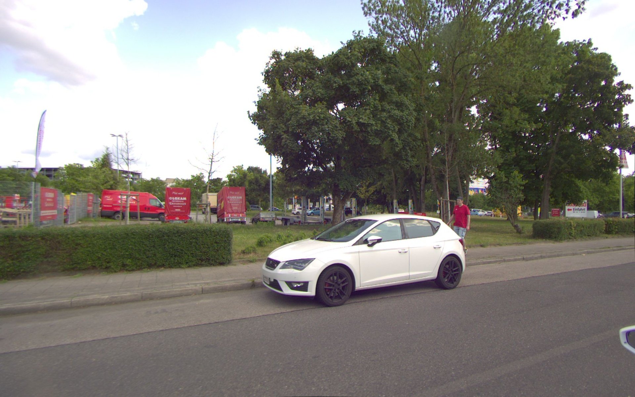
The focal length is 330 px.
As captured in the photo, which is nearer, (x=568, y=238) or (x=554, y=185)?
(x=568, y=238)

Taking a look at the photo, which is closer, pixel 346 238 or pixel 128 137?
pixel 346 238

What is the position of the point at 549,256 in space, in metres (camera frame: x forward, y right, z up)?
(10.81, 7.63, -1.78)

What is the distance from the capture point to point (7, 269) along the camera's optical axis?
655cm

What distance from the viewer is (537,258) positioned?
1023 centimetres

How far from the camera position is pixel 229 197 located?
20.5 metres

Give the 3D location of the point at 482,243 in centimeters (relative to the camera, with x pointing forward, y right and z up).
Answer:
(1314, 655, -165)

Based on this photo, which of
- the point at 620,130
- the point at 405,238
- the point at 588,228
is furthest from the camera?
the point at 620,130

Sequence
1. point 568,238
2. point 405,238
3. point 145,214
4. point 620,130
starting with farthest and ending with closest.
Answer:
1. point 145,214
2. point 620,130
3. point 568,238
4. point 405,238

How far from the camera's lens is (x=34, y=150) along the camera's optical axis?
625 inches

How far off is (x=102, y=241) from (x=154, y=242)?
3.42ft

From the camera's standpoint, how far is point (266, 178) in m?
43.0

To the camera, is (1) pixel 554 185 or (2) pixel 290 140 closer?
(2) pixel 290 140

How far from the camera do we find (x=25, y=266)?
667 centimetres

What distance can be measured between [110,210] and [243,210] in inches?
623

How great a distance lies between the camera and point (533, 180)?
113 feet

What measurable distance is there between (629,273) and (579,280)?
2068 mm

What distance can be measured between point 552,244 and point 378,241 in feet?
37.5

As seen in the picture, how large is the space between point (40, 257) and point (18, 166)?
2769 inches

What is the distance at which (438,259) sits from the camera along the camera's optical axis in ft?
20.7

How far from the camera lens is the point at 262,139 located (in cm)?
2025

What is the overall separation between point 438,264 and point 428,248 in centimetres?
37

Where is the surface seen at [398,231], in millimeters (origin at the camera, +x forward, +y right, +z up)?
(5988, 1449, -543)
